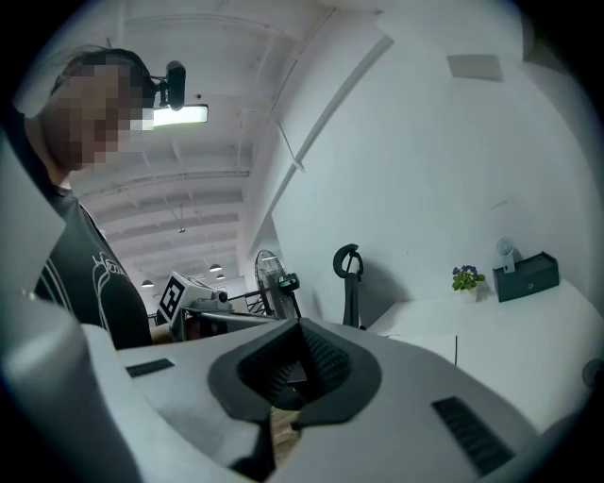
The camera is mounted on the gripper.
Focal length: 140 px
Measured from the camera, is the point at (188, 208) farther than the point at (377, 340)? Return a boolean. True
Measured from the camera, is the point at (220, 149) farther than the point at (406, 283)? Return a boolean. True
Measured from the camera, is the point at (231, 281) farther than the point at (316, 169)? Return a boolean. True
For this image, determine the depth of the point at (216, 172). 2.26 metres.
